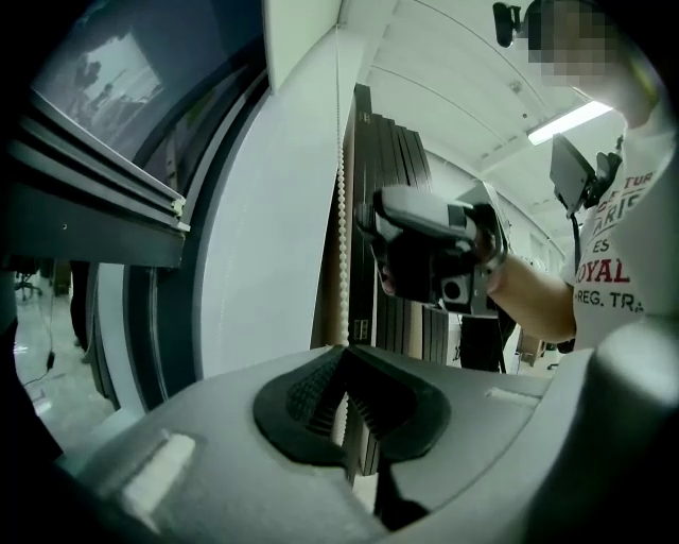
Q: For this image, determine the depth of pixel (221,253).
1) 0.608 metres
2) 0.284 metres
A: 2)
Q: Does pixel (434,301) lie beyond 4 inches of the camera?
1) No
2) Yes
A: 2)
